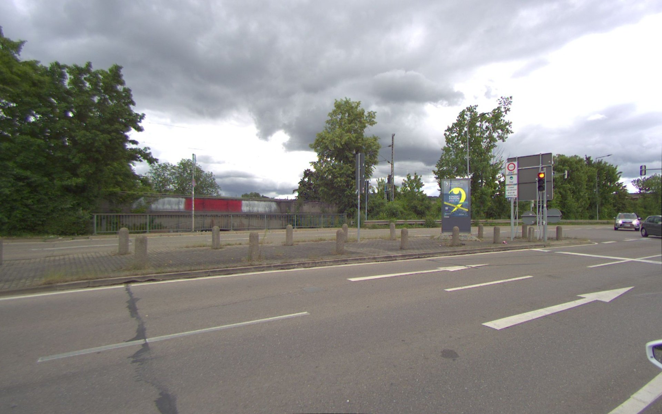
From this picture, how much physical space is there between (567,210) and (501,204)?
738 inches

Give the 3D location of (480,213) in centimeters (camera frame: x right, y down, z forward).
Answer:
(1695, 46, 3912)

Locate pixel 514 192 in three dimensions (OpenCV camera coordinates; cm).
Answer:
(870, -78, 1632)

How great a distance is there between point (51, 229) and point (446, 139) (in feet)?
116

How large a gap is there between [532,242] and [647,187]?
91.3m

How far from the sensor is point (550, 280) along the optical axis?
752cm

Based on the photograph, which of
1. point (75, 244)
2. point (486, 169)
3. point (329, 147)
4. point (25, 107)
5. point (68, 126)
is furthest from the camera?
point (486, 169)

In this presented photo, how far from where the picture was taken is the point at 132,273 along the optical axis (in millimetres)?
6936

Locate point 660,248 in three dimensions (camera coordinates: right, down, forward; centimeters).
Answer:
(1356, 154, 1409)

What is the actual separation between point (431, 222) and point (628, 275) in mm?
23154

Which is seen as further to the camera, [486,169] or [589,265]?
[486,169]

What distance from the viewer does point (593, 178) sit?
60501mm

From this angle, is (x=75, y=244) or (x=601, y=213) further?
(x=601, y=213)

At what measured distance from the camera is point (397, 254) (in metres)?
10.6

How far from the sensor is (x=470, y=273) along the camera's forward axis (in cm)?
813

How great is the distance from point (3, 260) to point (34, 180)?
8794mm

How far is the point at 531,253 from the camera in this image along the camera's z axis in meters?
11.8

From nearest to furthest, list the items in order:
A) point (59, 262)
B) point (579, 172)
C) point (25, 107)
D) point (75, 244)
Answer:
point (59, 262) < point (75, 244) < point (25, 107) < point (579, 172)

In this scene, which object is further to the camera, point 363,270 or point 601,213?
point 601,213

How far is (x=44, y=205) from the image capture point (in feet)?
51.6

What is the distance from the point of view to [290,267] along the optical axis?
855cm

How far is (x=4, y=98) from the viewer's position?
14.6m

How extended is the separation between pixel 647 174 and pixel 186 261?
346 ft
